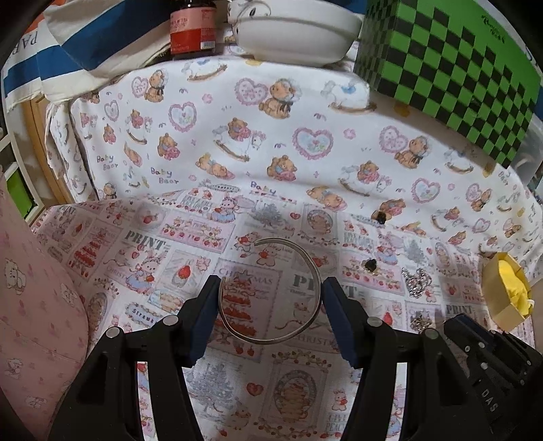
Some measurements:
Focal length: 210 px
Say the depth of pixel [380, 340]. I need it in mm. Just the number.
60
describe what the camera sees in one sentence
A black two-fingered gripper is over a table covered in a pale cloth printed with teddy bears and hearts, with a thin silver ring between its fingers, a few small jewelry-like pieces to the right, and a white bowl and a green checked item at the back.
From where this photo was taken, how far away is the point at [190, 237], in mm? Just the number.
184
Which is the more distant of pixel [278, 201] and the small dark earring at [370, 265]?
pixel [278, 201]
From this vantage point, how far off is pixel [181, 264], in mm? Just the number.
164
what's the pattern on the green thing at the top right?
dark and light green checks
